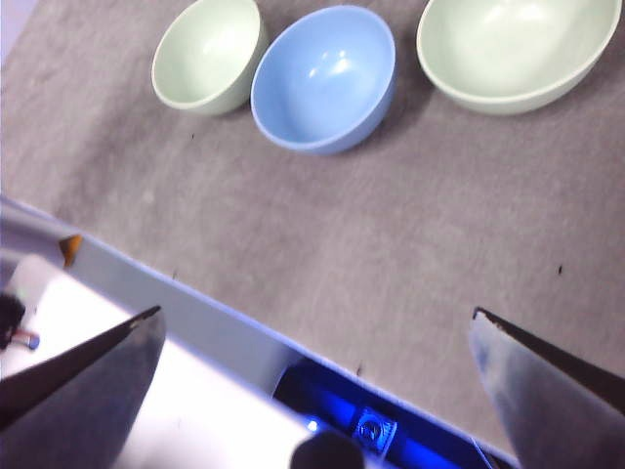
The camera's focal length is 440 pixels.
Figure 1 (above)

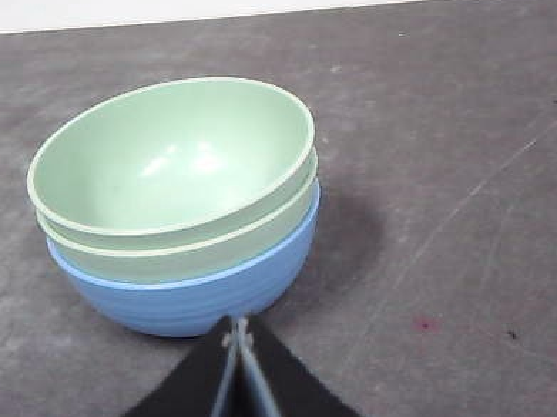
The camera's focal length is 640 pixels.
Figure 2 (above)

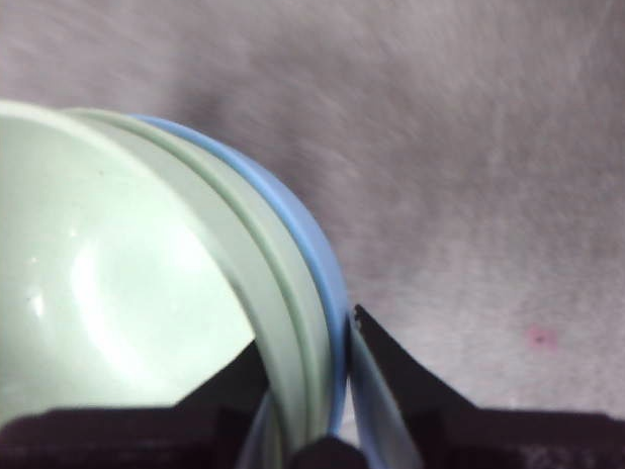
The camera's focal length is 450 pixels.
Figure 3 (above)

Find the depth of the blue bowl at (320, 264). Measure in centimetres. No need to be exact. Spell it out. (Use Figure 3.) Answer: Eleven centimetres
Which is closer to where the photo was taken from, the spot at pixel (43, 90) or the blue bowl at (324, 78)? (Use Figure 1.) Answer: The blue bowl at (324, 78)
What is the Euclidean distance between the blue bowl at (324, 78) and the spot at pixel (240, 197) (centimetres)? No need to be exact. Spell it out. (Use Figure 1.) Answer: Fifteen centimetres
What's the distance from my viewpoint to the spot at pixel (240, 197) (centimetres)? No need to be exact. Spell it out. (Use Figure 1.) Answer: Forty-five centimetres
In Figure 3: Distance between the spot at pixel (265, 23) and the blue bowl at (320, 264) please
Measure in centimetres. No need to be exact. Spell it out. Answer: Fifteen centimetres
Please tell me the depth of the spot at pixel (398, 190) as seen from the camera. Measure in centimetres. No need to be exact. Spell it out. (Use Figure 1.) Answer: Thirty-eight centimetres
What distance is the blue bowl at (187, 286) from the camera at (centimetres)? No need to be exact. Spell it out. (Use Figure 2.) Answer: Twenty-six centimetres
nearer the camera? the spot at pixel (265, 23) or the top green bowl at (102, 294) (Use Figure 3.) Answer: The top green bowl at (102, 294)
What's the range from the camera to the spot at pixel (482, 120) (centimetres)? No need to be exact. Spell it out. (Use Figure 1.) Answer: Thirty-seven centimetres
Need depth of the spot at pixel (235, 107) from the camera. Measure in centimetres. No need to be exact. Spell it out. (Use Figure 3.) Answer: Twenty-one centimetres
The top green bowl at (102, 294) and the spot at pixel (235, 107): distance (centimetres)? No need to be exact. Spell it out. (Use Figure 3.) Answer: Ten centimetres
